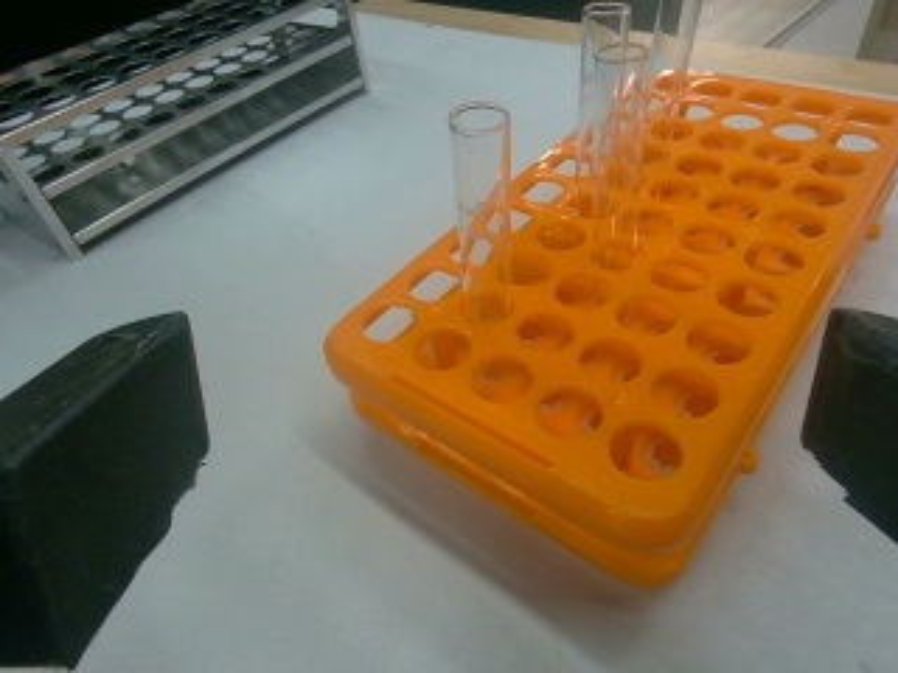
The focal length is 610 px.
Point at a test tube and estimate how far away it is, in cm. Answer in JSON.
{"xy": [478, 119], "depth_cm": 15.2}
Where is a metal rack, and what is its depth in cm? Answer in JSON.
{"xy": [82, 133], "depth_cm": 34.1}
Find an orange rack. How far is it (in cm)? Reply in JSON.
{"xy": [585, 405], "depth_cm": 17.0}
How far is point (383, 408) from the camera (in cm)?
18.8
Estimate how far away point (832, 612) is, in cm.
16.6
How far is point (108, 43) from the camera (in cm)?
38.1
